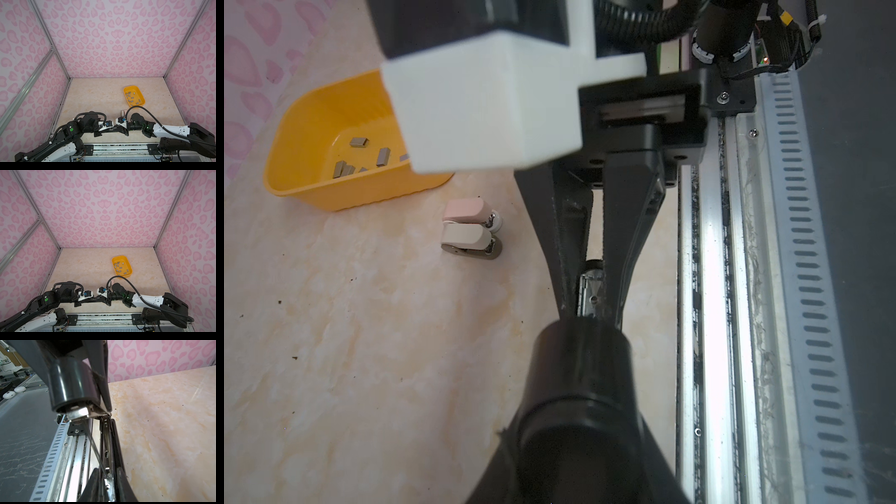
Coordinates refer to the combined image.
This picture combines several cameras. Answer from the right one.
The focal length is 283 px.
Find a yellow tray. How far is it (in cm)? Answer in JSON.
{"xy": [327, 191], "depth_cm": 34.2}
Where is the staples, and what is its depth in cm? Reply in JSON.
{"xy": [359, 142], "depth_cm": 42.6}
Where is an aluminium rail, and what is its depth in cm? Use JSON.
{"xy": [715, 306], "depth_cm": 26.9}
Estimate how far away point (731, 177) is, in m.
0.308
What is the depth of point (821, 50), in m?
0.334
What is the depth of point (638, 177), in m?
0.111
